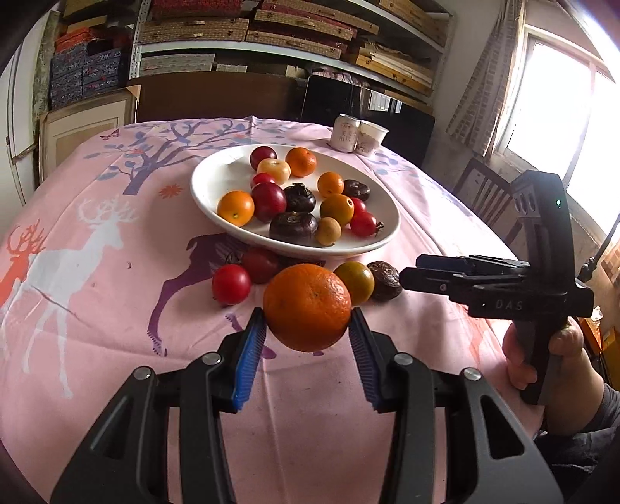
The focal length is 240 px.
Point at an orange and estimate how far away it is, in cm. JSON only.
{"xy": [306, 301], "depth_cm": 10.6}
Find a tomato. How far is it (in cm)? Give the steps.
Location: (231, 284)
Endpoints: (226, 264), (236, 303)
Span in pixels = sqrt((236 - 226)^2 + (303 - 264)^2) = 40 px
Physical span ≈ 2.9 cm
Distance = focal length * physical span / span in pixels = 240 * 2.9 / 40 = 17.4 cm
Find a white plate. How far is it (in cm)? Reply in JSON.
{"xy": [227, 170], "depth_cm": 30.0}
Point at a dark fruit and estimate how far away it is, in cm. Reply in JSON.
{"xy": [388, 287], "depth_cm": 20.3}
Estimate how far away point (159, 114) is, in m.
0.86
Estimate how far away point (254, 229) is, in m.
0.23
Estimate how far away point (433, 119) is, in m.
1.30
